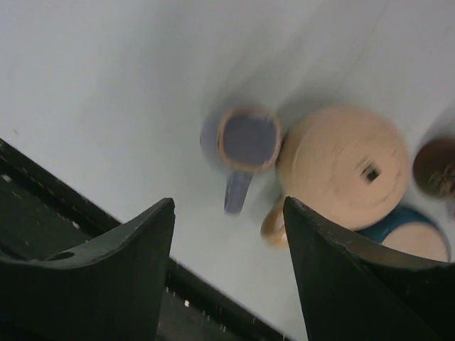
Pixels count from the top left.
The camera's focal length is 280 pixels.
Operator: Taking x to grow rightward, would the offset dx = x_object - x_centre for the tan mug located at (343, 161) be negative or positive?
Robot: positive
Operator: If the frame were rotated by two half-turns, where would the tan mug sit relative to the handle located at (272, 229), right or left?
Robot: right
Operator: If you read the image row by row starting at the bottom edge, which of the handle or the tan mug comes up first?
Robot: the handle
